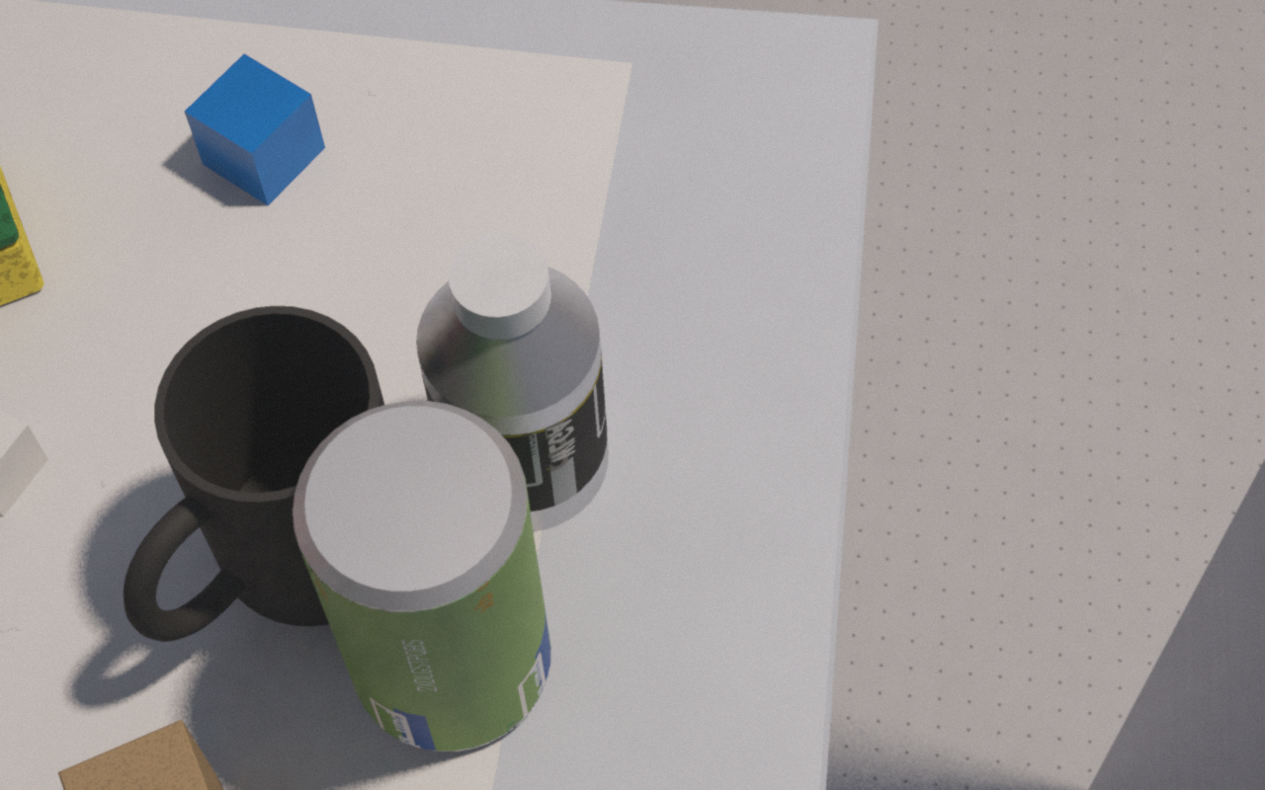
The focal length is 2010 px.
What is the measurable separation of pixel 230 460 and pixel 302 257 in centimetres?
10.2

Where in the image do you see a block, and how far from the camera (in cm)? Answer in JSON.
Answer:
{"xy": [255, 128], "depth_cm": 73.9}

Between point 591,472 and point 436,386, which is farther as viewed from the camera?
point 591,472

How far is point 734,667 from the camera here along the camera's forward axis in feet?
2.187

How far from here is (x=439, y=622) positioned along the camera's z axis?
0.561 m

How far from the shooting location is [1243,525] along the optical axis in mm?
1130

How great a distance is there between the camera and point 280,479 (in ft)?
2.298

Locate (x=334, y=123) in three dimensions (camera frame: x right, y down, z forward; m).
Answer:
(-0.116, -0.105, 0.781)

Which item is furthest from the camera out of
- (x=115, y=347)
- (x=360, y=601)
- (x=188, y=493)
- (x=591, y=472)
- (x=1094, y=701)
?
(x=1094, y=701)

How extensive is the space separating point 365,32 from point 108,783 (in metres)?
0.339

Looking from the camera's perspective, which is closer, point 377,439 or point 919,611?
point 377,439

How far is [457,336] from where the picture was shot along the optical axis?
61.6cm

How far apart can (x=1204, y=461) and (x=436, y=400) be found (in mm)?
1225

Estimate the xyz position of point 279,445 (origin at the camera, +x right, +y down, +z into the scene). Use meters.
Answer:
(-0.122, 0.018, 0.698)

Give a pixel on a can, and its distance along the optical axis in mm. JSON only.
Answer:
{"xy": [427, 572], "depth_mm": 552}

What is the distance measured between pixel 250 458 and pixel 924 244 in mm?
1229

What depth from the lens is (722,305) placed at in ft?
2.415

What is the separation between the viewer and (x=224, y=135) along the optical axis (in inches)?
29.05

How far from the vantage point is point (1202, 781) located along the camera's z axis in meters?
1.179
